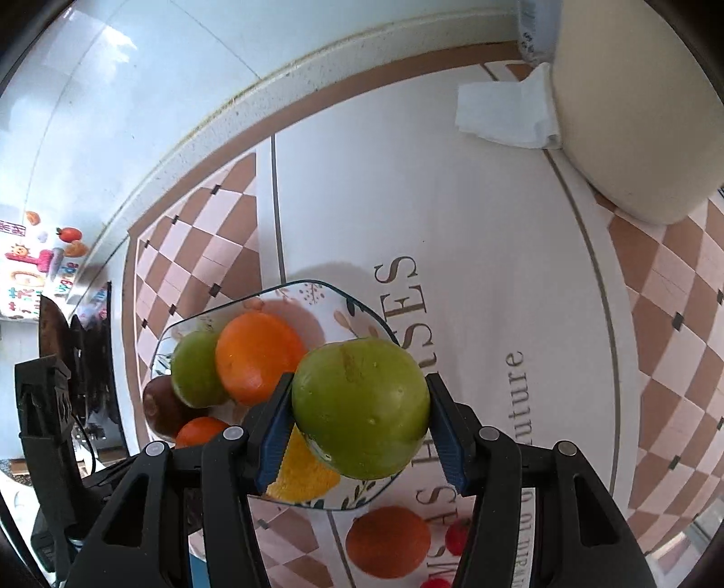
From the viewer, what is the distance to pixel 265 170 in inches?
9.38

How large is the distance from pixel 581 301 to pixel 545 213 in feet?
0.208

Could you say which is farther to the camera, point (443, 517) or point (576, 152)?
point (443, 517)

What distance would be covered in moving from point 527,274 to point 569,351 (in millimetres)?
57

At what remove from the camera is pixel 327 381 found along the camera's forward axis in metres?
0.092

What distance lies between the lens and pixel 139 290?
312 mm

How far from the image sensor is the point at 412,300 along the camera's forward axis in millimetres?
178

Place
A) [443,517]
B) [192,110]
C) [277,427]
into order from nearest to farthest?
[277,427] < [443,517] < [192,110]

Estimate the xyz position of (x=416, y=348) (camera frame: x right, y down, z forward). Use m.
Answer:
(0.036, 0.026, 0.174)

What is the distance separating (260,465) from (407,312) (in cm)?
13.3

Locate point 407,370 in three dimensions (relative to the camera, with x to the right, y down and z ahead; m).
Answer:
(0.017, 0.022, 0.096)

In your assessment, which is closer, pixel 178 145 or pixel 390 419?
pixel 390 419

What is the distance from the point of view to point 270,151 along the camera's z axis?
0.788ft

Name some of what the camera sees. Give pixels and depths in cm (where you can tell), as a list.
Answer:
- red tomato (457, 536): 12.7 cm
- tissue (502, 113): 15.3 cm
- cream container (634, 113)

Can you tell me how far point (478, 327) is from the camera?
0.529ft

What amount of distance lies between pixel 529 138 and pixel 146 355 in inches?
18.56

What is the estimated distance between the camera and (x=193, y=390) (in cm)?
17.2

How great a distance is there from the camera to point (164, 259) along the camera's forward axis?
0.289 m
